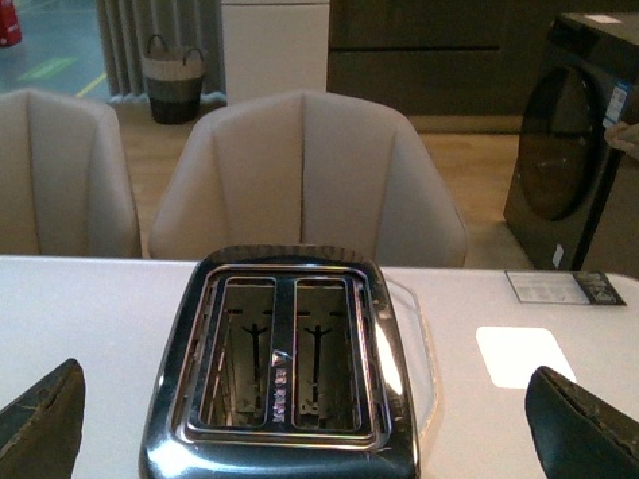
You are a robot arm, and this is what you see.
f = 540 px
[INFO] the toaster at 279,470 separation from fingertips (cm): 19.5
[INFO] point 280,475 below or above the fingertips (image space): below
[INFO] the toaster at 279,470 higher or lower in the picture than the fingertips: lower
